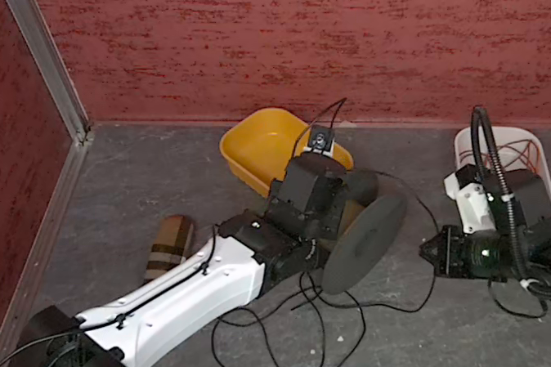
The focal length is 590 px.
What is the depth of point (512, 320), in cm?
96.5
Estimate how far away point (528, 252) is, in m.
0.637
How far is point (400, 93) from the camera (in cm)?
120.4
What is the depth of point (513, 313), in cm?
72.0
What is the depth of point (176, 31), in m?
1.090
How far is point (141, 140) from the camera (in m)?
1.217
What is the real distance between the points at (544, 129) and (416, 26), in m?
0.373
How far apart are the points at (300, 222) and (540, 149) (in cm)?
63.9
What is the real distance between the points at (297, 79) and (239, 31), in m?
0.154
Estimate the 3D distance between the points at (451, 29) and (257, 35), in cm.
35.7
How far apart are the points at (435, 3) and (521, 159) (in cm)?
35.6
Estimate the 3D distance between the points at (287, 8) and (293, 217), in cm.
52.4
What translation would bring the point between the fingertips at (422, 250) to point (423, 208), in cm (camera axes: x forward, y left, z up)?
-0.3, -0.1, 5.9
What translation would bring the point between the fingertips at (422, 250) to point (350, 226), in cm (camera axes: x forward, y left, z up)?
1.3, 10.2, 3.4
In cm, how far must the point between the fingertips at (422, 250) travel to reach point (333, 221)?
14.1
